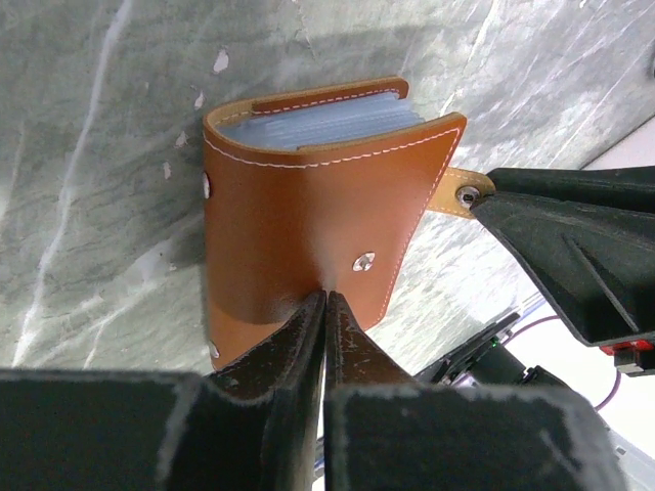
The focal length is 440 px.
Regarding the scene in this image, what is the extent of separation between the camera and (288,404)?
6.6 cm

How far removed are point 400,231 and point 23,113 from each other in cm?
10.7

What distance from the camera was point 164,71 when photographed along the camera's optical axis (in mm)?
95

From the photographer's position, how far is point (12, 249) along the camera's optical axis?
0.099 metres

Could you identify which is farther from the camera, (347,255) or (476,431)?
(347,255)

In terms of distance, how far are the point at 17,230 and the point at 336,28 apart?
0.090 metres

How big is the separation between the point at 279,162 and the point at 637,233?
0.128 meters

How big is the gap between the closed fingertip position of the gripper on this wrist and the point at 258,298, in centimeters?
2.8

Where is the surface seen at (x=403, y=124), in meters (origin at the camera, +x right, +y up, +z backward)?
(0.023, 0.036, -0.130)

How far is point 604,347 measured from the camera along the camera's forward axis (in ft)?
0.606

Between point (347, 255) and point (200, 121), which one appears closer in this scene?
point (200, 121)

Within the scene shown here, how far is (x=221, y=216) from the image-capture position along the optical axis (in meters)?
0.110

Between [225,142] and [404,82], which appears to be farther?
[404,82]

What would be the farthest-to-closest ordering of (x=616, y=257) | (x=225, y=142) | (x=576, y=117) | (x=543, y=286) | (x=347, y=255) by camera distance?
(x=576, y=117), (x=543, y=286), (x=616, y=257), (x=347, y=255), (x=225, y=142)

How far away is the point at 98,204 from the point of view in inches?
4.14

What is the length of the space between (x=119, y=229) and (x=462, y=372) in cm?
55.0

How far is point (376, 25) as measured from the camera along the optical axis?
0.123 metres

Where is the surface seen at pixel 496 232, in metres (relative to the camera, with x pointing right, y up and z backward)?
(0.071, 0.005, -0.181)

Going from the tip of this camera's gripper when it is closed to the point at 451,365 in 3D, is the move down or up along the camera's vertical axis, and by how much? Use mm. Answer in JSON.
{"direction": "down", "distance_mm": 131}

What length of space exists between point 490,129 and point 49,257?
186 mm

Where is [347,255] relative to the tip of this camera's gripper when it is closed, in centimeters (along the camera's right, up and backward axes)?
(0.7, 1.5, 1.2)

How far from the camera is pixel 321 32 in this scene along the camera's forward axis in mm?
113

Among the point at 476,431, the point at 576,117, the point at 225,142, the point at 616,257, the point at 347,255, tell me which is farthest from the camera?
the point at 576,117

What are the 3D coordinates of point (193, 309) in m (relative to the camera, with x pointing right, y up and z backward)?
(-0.046, -0.022, -0.155)

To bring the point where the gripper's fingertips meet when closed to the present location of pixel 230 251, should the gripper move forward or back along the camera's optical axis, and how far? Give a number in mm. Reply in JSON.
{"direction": "back", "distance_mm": 33}

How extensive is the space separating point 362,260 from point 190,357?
0.262 feet

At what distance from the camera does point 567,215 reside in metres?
0.158
